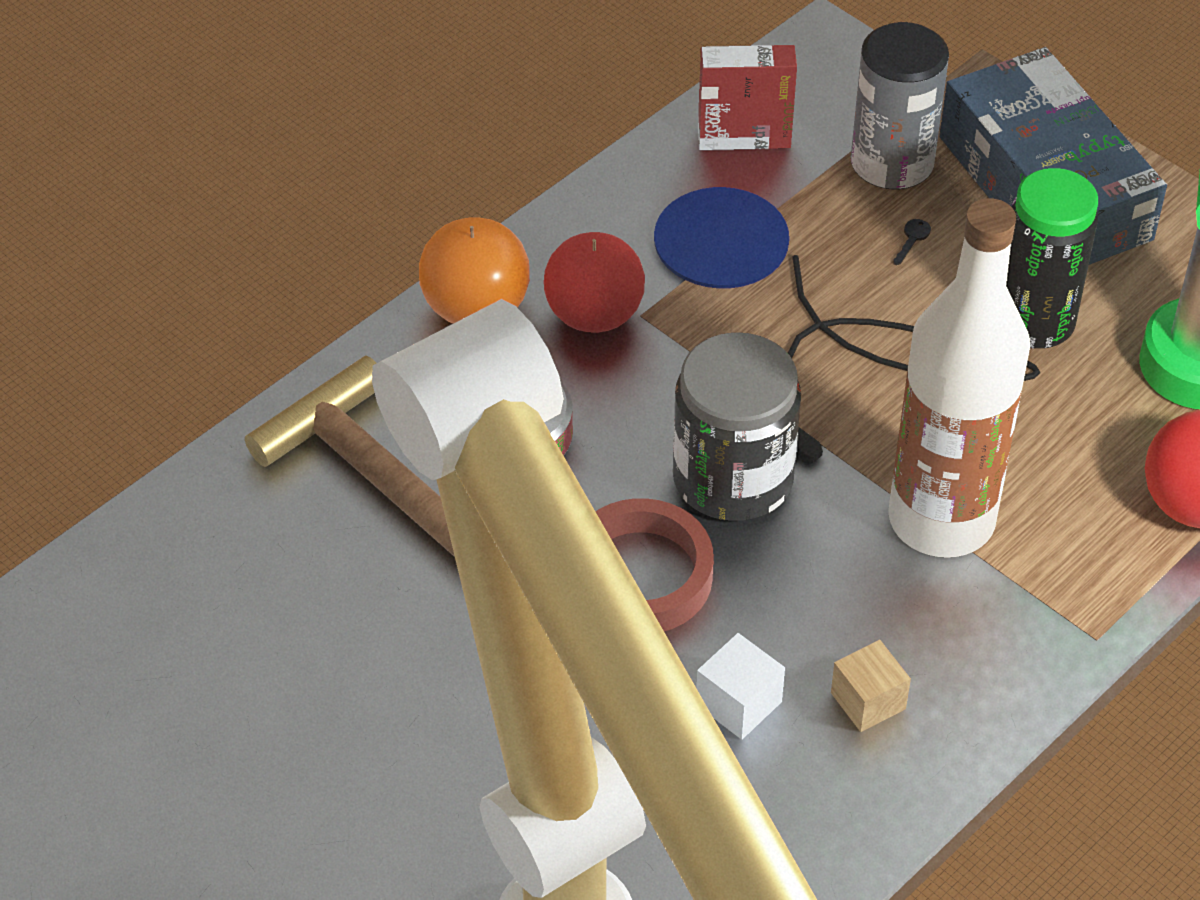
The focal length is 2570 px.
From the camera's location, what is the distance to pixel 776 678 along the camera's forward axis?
168.5 cm

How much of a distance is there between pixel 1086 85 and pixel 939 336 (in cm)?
178.7

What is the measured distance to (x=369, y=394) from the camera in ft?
6.15

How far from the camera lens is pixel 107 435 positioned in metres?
2.97

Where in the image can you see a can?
(899,105)

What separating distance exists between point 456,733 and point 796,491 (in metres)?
0.31

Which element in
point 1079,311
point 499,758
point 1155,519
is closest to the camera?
point 499,758

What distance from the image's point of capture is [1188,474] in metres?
1.76

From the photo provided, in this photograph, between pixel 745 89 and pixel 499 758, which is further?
pixel 745 89

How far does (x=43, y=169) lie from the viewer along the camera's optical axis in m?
3.25

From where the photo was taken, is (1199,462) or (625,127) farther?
(625,127)

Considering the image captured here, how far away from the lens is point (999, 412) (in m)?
1.68

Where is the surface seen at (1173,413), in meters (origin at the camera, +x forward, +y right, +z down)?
(1.873, 0.418, -0.027)

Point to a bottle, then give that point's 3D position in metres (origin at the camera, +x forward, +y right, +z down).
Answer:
[961, 398], at (1.660, 0.233, -0.033)

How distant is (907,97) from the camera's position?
6.353 feet

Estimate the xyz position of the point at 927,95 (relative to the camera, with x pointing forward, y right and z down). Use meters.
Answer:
(1.941, 0.247, -0.268)

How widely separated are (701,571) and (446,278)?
0.30 metres

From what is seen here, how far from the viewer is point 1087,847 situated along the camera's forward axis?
2.62 meters

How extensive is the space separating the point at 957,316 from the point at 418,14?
6.304ft
